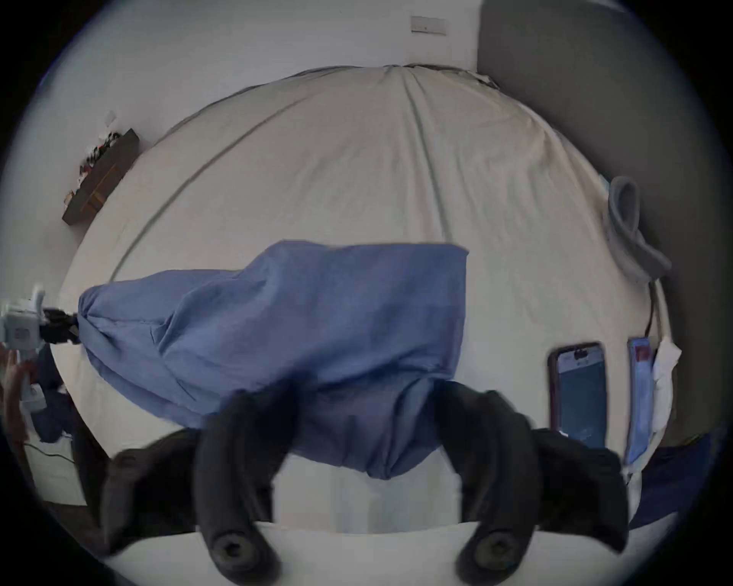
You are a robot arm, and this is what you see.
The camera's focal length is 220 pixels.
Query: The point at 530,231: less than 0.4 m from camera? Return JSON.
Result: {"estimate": true}
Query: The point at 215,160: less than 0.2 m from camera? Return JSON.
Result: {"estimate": false}
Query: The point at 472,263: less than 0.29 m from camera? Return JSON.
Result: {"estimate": true}
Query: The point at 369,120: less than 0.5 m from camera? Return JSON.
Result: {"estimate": true}
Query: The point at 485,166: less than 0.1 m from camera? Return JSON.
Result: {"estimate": false}
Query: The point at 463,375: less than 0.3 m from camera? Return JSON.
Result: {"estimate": true}
